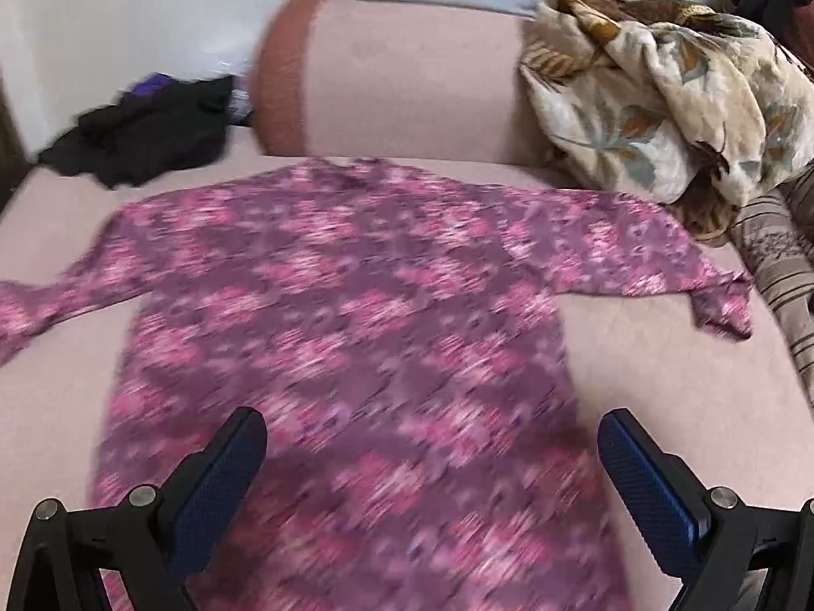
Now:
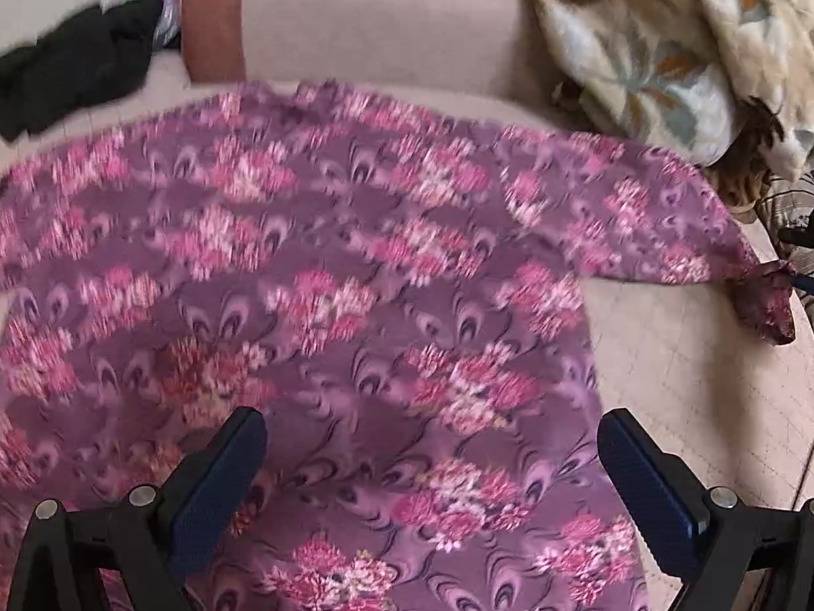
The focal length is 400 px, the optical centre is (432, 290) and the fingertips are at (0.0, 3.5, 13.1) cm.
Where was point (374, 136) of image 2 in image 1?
[411, 199]
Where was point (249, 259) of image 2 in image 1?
[328, 281]
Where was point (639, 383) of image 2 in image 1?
[604, 366]
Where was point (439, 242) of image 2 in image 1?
[458, 271]
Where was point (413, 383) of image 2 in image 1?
[439, 357]
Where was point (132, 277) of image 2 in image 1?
[243, 291]
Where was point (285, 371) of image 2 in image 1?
[355, 350]
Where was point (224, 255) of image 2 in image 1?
[310, 279]
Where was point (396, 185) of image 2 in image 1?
[427, 234]
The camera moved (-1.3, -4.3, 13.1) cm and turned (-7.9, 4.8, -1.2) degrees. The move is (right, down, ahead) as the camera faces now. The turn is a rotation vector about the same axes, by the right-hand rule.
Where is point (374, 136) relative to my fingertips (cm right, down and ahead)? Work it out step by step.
Match in image 1: (411, 199)
Lens distortion: small
Without the rotation = (411, 199) rotated by (7.9, -4.8, 1.2) degrees = (378, 137)
Parallax in x = 378 - 374 = 4 px, too small to triangulate
Estimated depth: about 31.8 cm
Right of the camera: about -4.9 cm
Down from the camera: about -13.0 cm
Offset = (right, down, depth) - fingertips = (-4.9, -13.0, 31.8) - (0.0, 3.5, 13.1) = (-4.9, -16.5, 18.7) cm
Between the fingers? no
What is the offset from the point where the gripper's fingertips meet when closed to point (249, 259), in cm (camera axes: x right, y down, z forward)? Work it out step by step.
Match in image 1: (328, 281)
Lens distortion: too large to triangulate
Estimated depth: about 24.3 cm
Right of the camera: about -12.0 cm
Down from the camera: about -2.0 cm
Offset = (right, down, depth) - fingertips = (-12.0, -2.0, 24.3) - (0.0, 3.5, 13.1) = (-12.0, -5.5, 11.2) cm
Between the fingers? no
